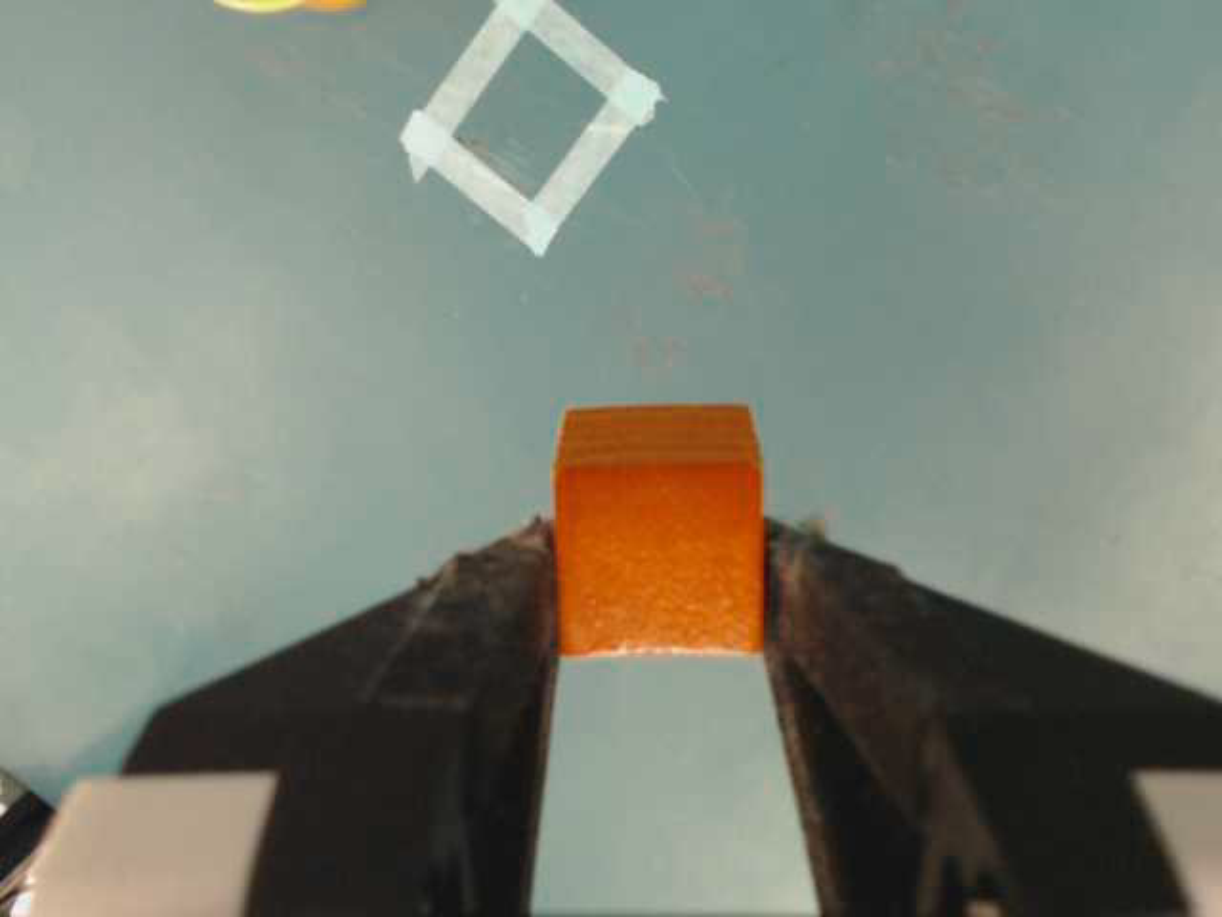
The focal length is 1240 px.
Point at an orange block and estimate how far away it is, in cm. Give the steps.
Position in the image: (659, 505)
Opposite edges: (557, 531), (763, 528)
Apparent size = sqrt((763 - 557)**2 + (531 - 528)**2) = 206 px
Physical size ~ 2.3 cm
Depth = focal length * physical size / apparent size = 1240 * 2.3 / 206 = 13.8 cm
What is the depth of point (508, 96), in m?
0.406
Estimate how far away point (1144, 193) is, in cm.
39.7
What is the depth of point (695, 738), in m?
0.480
